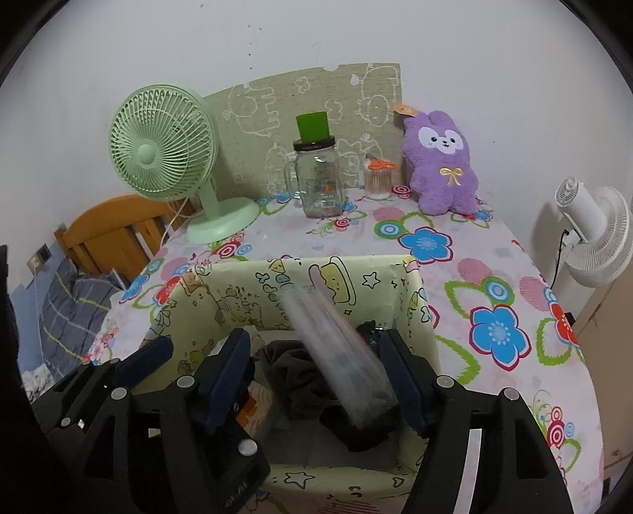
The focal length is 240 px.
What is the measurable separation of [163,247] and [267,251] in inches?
11.07

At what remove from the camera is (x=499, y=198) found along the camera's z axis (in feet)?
1.57

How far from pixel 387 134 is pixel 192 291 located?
475 millimetres

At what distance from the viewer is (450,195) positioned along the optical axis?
362mm

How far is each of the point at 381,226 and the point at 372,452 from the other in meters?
0.33

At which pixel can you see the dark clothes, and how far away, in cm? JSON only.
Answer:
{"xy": [301, 380], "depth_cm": 14.1}

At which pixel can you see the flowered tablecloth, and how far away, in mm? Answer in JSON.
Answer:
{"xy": [495, 328], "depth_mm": 205}

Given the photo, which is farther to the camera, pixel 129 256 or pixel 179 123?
pixel 129 256

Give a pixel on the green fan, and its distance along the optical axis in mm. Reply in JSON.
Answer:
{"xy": [166, 154], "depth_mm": 291}

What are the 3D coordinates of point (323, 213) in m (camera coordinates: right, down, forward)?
(0.015, -0.103, 0.426)

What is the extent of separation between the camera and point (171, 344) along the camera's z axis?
0.487 ft

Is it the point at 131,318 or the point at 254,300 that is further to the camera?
the point at 131,318

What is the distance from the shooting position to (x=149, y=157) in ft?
0.93

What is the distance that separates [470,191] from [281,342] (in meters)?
0.41

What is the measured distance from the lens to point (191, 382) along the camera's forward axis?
73 millimetres

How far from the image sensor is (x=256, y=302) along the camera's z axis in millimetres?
213

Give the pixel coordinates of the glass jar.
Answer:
(319, 182)

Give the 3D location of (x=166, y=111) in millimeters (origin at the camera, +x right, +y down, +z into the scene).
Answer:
(-216, -233, 248)

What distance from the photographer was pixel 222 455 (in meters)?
0.06

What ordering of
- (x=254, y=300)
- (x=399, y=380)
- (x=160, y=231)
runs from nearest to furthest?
(x=399, y=380) → (x=254, y=300) → (x=160, y=231)

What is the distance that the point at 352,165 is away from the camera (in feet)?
1.64
